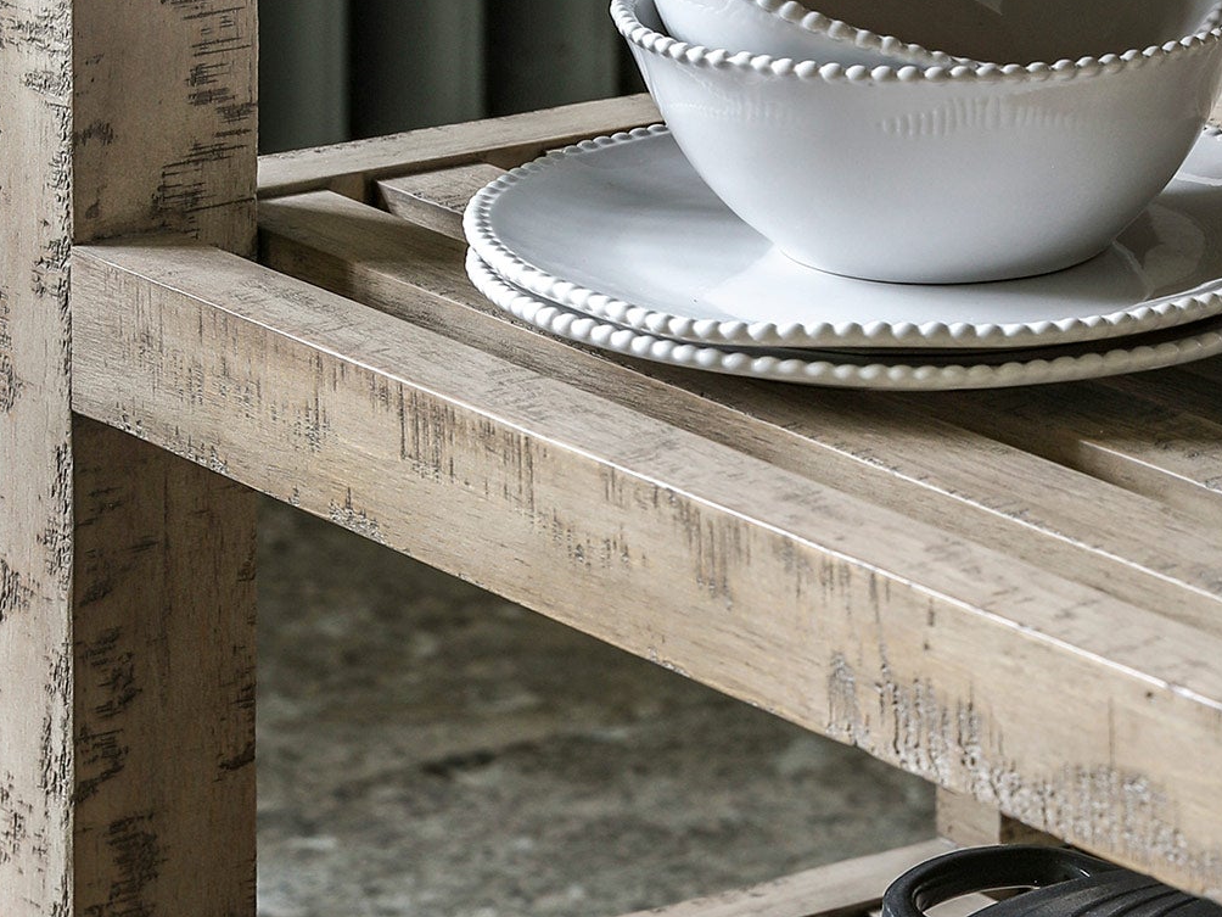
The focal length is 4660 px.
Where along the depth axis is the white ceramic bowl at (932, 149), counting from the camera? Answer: 1.38 meters.
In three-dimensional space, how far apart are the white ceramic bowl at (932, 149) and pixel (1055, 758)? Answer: 0.24 meters.
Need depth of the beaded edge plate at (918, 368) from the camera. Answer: 1.37 meters.
